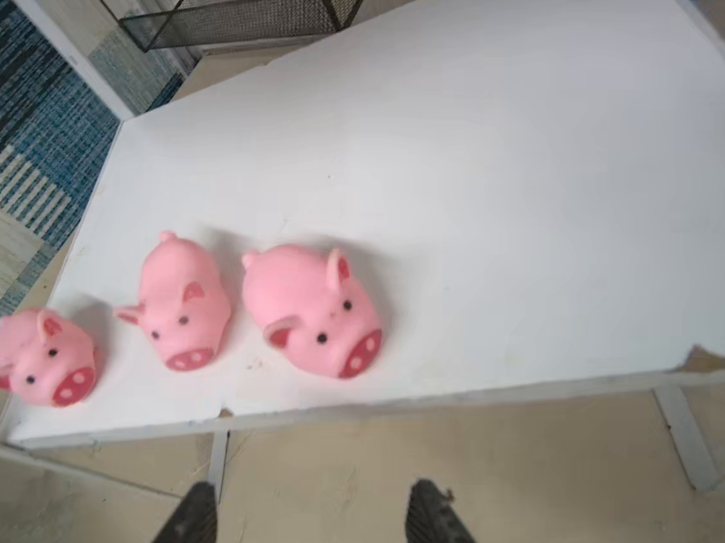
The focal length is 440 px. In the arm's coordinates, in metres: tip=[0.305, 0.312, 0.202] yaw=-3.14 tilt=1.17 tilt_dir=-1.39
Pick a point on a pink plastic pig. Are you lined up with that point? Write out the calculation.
Pink plastic pig: at (308, 302)
Where the gripper would land if lowered vertically: (346, 530)
Gap right in the image ≈ 0.002 m
Gap up in the image ≈ 0.049 m
Image right, in the arm's axes = (cos(yaw), sin(yaw)) = (cos(-3.14), sin(-3.14)) = (-1.000, -0.002)
Image up, in the arm's axes = (-sin(yaw), cos(yaw)) = (0.002, -1.000)
Move = gap right × image right + gap up × image up = 0.002 × (-1.000, -0.002) + 0.049 × (0.002, -1.000) = (-0.002, -0.049) m
New position = tip + move = (0.305, 0.312) + (-0.002, -0.049) = (0.303, 0.263) m
Length of the move = √((-0.002)² + (-0.049)²) = 0.049 m
Lined up (within 0.02 m)? 0.049 ≥ 0.02, so no
